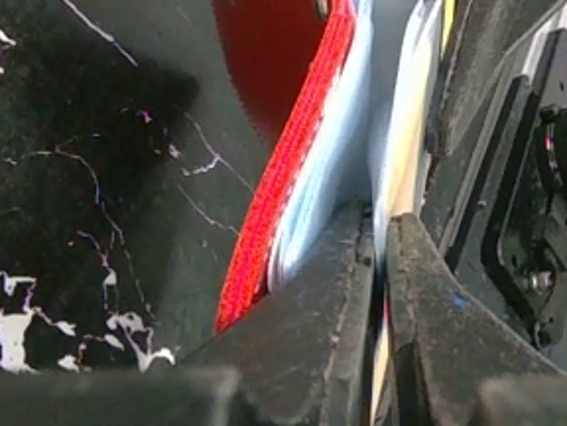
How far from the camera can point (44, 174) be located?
8.82 inches

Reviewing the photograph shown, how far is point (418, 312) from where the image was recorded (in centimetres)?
9.7

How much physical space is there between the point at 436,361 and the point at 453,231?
298 mm

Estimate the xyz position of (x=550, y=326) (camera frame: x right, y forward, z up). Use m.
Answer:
(0.130, 0.408, -0.055)

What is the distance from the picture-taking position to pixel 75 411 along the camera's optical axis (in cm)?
3.5

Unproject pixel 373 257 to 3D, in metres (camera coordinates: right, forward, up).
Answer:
(0.013, 0.122, -0.006)

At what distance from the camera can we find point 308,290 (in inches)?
4.13

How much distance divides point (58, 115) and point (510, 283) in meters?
0.237

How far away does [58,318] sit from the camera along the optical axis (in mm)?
220

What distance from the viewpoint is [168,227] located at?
252mm

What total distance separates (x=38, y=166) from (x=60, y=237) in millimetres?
19

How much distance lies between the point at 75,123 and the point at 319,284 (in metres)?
0.143

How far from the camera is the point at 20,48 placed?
225 millimetres

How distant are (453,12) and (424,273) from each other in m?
0.067

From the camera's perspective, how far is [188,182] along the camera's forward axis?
0.852ft

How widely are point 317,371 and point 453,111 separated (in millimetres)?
94

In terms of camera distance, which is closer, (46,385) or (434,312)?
(46,385)

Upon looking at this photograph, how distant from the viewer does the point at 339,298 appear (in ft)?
0.333

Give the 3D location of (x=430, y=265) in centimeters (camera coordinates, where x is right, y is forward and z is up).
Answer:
(2.0, 11.3, -0.7)
